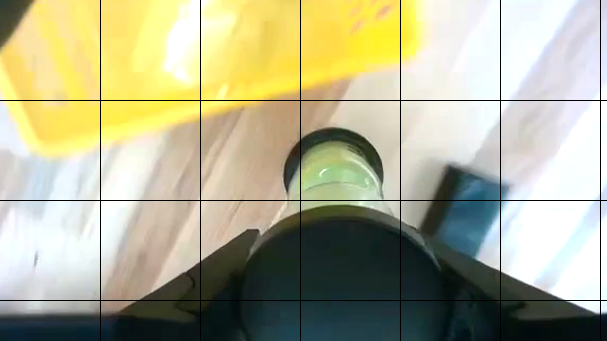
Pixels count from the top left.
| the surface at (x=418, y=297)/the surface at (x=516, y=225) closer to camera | The surface at (x=418, y=297). |
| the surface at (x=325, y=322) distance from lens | 7.1 centimeters. |
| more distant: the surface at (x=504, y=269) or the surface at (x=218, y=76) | The surface at (x=504, y=269). |
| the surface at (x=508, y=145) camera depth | 20.6 centimeters. |
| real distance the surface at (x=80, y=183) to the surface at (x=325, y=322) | 17.1 centimeters. |
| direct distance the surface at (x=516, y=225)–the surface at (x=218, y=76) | 20.3 centimeters. |
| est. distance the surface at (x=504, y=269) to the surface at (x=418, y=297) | 19.4 centimeters. |
